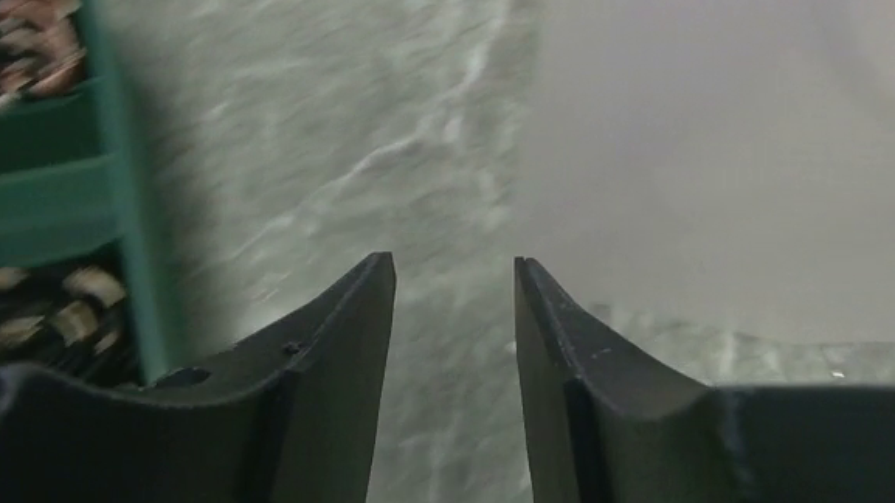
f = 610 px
L/R offset to the green compartment tray located at 67,183 from the tips? [cm] Round it. Tell me briefly. About 15 centimetres to the left.
Project the fingertip-to-green compartment tray located at 67,183 vector onto the approach axis: how long is it? [cm] Round it. Tell me briefly. I'd say 6 centimetres.
